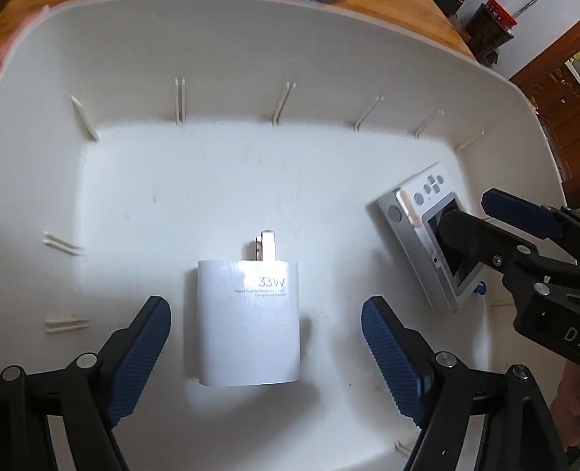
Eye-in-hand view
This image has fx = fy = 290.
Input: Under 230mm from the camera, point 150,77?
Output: Yes
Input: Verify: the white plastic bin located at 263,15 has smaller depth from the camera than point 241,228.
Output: Yes
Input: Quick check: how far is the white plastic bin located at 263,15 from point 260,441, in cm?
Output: Looks like 21.4cm.
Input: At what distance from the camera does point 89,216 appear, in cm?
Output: Looks like 12.8cm.
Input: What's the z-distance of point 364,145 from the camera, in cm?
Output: Depth: 19.5cm.
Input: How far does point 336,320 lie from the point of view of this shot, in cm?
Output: Looks like 16.0cm.
